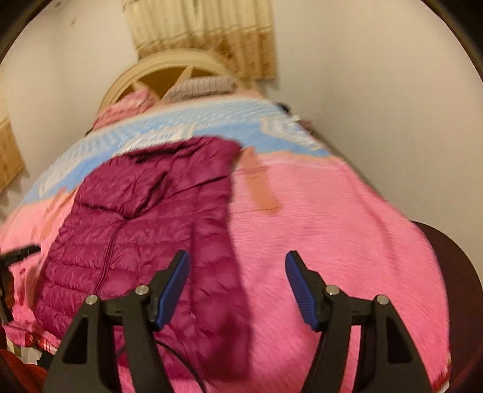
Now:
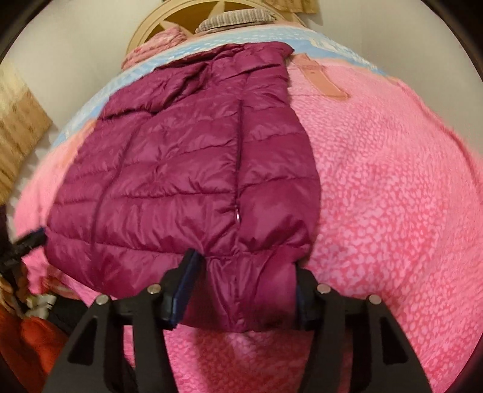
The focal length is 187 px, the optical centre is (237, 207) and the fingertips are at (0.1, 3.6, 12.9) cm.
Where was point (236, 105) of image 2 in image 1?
[188, 229]
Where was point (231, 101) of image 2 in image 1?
[186, 224]
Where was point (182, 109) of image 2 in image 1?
[149, 224]
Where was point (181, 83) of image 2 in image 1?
[147, 195]
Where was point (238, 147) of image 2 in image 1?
[192, 270]
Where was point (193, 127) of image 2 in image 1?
[159, 247]
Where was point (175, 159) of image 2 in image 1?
[149, 273]
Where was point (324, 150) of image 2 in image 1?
[248, 272]
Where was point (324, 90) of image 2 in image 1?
[260, 203]
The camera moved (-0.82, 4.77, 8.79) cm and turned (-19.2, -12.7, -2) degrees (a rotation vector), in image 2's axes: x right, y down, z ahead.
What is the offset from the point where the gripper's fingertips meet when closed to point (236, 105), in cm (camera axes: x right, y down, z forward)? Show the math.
Match in image 1: (188, 229)
Lens distortion: too large to triangulate
Estimated depth: about 17.3 cm
Right of the camera: about -0.1 cm
Down from the camera: about -10.5 cm
From the fingertips = (right, down, depth) - fingertips = (-0.1, -10.5, 17.3) - (0.1, 3.6, 12.9) = (-0.2, -14.1, 4.4) cm
Between the fingers? no
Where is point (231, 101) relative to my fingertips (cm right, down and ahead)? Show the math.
Match in image 1: (186, 224)
Lens distortion: too large to triangulate
Estimated depth: about 17.9 cm
Right of the camera: about -0.6 cm
Down from the camera: about -11.5 cm
From the fingertips = (right, down, depth) - fingertips = (-0.6, -11.5, 17.9) - (0.1, 3.6, 12.9) = (-0.7, -15.1, 5.0) cm
Between the fingers? no
